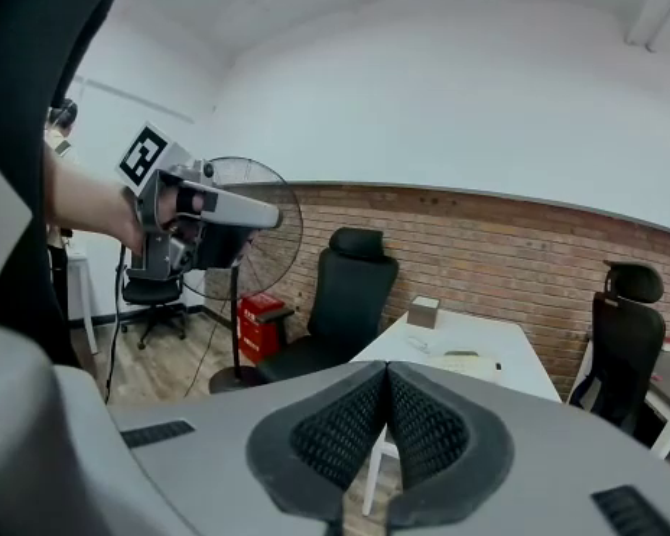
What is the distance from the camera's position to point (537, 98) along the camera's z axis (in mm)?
666

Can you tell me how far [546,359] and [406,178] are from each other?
1.375m

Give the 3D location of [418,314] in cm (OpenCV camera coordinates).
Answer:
(36.4, 21.2, 91.3)

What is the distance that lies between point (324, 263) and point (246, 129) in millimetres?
1597

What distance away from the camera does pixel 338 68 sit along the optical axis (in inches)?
51.91

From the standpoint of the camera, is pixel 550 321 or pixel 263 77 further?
pixel 263 77

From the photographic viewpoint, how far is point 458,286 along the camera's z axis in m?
1.124

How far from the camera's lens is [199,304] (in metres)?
2.599

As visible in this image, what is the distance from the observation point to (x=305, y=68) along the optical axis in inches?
58.52

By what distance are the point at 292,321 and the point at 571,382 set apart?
2.053 m

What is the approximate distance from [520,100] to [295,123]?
157.2 cm

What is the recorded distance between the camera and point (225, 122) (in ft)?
6.863

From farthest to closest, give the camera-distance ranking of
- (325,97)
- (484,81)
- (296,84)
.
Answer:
1. (296,84)
2. (325,97)
3. (484,81)

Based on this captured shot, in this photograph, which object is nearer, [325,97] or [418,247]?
[418,247]

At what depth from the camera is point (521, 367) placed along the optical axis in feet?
1.752

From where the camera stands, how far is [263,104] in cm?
175.5

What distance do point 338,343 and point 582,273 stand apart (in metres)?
1.507

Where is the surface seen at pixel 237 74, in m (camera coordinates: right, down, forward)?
(-1.291, -2.247, 2.045)

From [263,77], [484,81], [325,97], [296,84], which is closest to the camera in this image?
[484,81]

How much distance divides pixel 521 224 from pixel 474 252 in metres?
0.321

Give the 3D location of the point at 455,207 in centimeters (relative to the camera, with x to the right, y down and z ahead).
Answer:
(69.0, -35.6, 110.3)

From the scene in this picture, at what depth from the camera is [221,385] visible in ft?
4.531

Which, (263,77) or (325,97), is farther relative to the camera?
(263,77)
